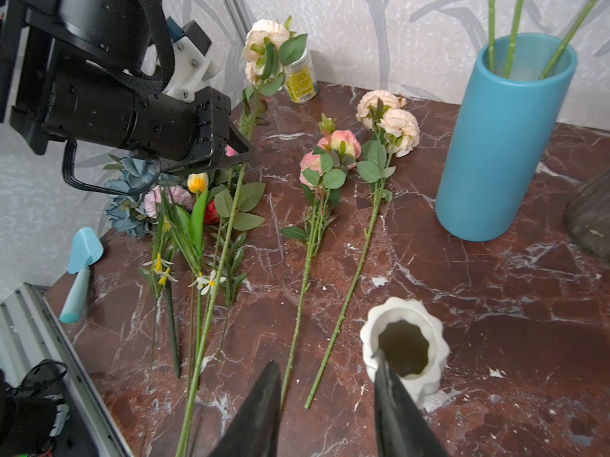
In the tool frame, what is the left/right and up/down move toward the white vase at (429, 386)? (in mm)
Right: 60 mm and down: 65 mm
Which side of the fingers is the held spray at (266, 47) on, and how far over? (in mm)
Left: 87 mm
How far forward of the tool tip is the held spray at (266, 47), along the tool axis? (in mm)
About 381 mm
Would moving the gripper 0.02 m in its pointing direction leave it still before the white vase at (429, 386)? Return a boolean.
True
